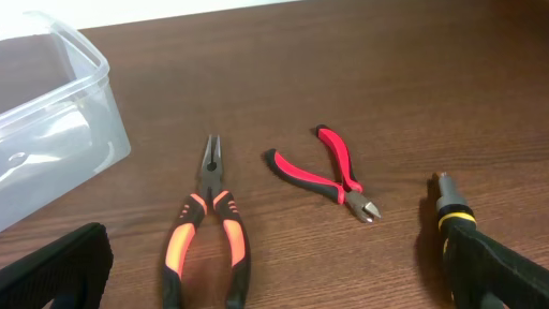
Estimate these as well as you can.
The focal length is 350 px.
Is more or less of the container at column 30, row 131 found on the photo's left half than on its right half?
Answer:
more
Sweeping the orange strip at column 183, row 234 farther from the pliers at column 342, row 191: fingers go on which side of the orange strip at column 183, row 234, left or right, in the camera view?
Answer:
right
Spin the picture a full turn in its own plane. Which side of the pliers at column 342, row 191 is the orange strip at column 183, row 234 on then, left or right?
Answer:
left
